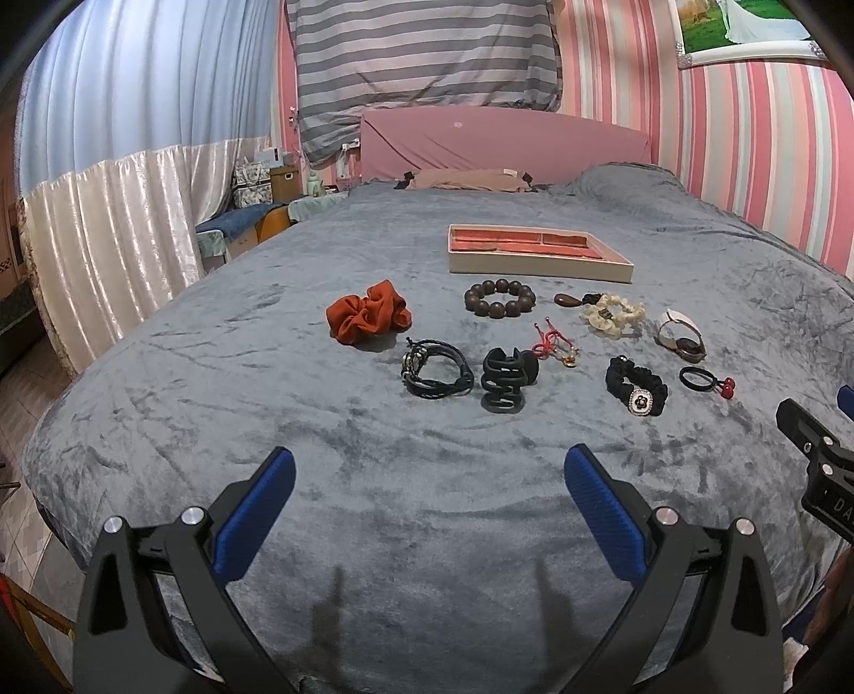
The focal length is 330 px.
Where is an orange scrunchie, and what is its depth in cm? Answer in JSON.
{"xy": [369, 313], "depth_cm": 32.8}
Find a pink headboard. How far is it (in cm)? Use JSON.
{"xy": [502, 144], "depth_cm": 174.5}
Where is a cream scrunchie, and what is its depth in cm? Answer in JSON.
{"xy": [611, 315], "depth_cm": 34.9}
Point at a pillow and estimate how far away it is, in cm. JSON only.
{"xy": [470, 179], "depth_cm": 170.9}
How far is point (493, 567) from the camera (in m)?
0.146
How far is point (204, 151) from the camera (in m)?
1.354
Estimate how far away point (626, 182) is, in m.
1.352
